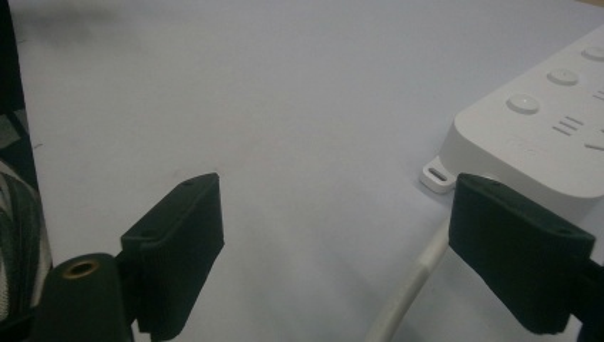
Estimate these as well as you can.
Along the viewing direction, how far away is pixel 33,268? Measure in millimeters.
147 mm
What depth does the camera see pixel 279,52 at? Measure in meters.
0.275 m
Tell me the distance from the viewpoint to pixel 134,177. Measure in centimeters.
17.5 cm
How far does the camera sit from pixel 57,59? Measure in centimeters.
27.9 cm
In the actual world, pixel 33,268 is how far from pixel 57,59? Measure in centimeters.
21.9 cm
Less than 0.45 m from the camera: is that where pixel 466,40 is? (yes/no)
Yes
